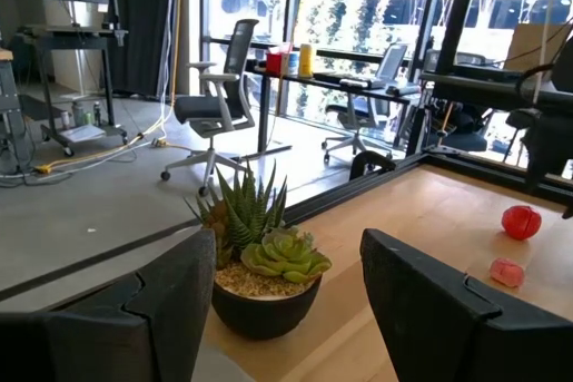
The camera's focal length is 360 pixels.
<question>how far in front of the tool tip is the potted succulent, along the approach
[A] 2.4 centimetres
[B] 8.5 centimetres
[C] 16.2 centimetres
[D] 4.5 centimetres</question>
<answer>[C]</answer>
